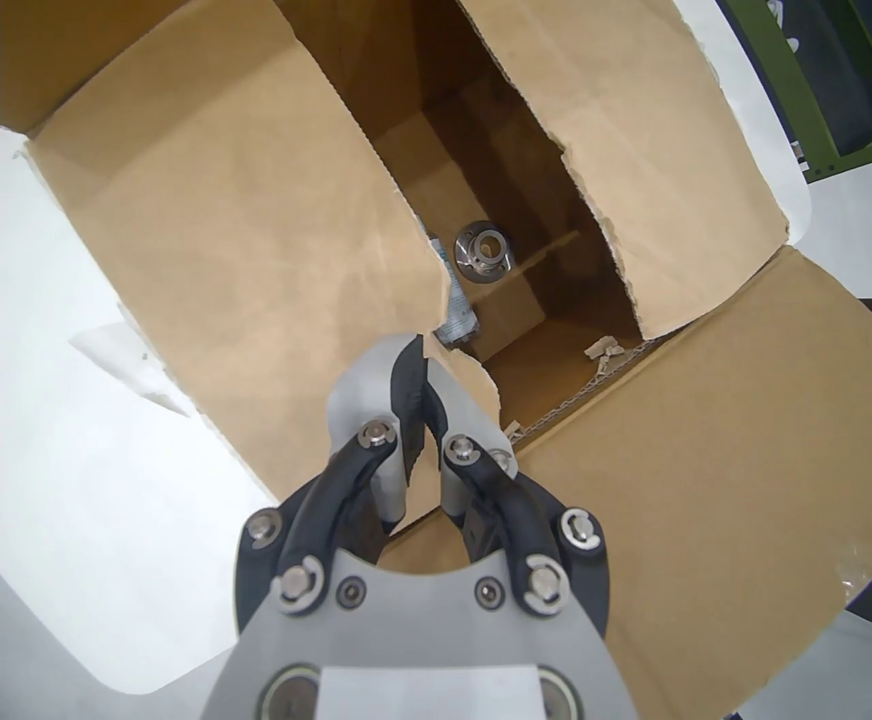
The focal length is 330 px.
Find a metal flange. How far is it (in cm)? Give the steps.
Pixel: (482, 251)
Edge pixels: (466, 225), (497, 280)
Span in pixels = √((497 − 466)² + (280 − 225)²) = 63 px
True span ≈ 5.8 cm
Depth = focal length × true span ÷ span in pixels = 330 × 5.8 ÷ 63 = 30.4 cm
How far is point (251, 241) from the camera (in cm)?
13.3
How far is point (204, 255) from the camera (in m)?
0.132
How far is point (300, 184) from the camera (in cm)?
13.4
